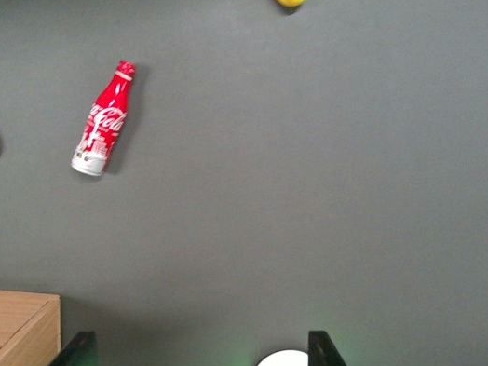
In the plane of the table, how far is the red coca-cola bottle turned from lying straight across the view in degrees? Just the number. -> 63
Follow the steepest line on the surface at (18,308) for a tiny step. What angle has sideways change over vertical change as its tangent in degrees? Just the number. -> 1
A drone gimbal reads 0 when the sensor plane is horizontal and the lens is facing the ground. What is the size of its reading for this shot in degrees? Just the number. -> 10
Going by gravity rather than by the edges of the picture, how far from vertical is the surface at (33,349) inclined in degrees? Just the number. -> 1
